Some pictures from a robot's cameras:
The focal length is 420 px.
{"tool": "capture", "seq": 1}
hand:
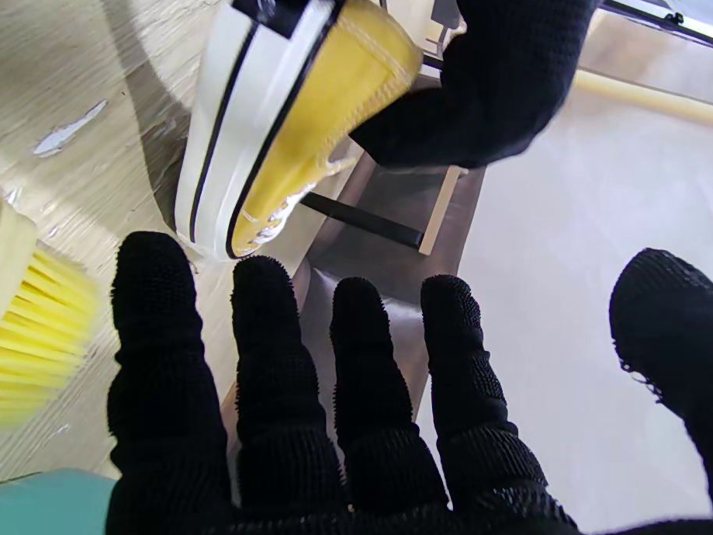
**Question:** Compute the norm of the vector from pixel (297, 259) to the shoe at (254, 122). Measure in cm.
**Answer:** distance from pixel (297, 259) to the shoe at (254, 122) is roughly 45.1 centimeters

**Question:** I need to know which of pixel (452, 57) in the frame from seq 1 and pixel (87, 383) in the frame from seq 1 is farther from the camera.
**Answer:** Between pixel (452, 57) in the frame from seq 1 and pixel (87, 383) in the frame from seq 1, the more distant from the lens is pixel (87, 383) in the frame from seq 1.

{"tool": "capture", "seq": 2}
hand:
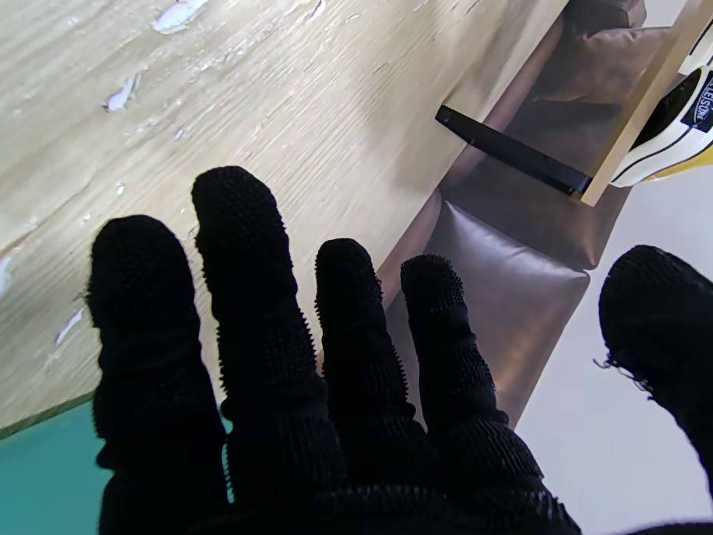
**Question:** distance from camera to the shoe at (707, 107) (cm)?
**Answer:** Judging by eye, the shoe at (707, 107) is 27.5 centimeters from the camera.

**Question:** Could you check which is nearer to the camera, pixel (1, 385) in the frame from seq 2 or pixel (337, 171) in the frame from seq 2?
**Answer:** Of pixel (1, 385) in the frame from seq 2 and pixel (337, 171) in the frame from seq 2, the camera is closer to pixel (1, 385) in the frame from seq 2.

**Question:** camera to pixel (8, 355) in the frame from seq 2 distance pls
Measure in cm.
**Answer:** The distance between the lens and pixel (8, 355) in the frame from seq 2 is 14.6 centimeters.

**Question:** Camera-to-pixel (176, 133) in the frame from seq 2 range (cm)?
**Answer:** The photo places pixel (176, 133) in the frame from seq 2 at a depth of 15.8 centimeters.

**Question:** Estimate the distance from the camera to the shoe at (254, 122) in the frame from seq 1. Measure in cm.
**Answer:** The shoe at (254, 122) in the frame from seq 1 is at a depth of 16.1 centimeters.

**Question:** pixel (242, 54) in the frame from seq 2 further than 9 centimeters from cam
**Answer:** Yes

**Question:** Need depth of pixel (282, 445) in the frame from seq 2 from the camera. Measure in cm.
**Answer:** Measured from the camera, pixel (282, 445) in the frame from seq 2 is 7.0 centimeters away.

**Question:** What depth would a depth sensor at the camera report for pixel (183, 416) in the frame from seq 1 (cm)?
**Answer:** The camera is separated from pixel (183, 416) in the frame from seq 1 by 7.9 centimeters.

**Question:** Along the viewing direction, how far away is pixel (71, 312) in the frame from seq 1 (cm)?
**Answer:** Pixel (71, 312) in the frame from seq 1 lies at roughly 19.1 centimeters from the camera.

